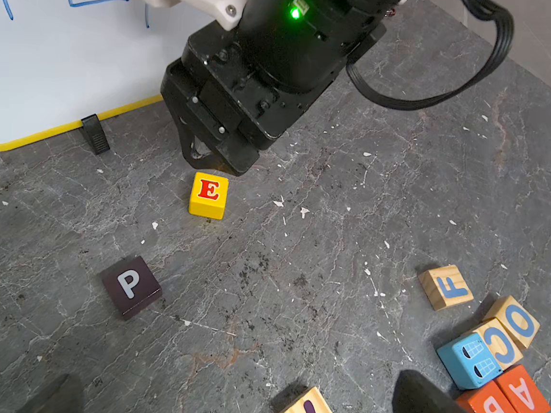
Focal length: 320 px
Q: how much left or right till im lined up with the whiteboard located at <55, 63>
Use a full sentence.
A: The left/right gap between the gripper fingers and the whiteboard located at <55, 63> measures 14.0 centimeters left.
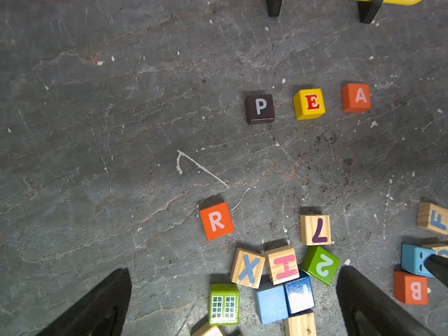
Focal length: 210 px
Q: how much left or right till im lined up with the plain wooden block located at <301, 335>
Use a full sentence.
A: The left/right gap between the gripper fingers and the plain wooden block located at <301, 335> measures 6.9 centimeters right.
